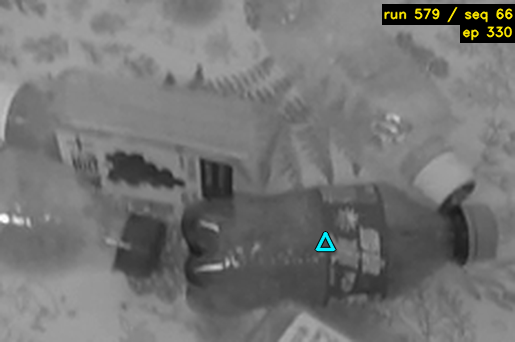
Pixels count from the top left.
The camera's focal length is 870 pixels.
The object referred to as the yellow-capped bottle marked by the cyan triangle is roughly 6.1 inches long.
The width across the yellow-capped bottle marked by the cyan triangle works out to 2.2 inches.
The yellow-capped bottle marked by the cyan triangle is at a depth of 16.5 inches.
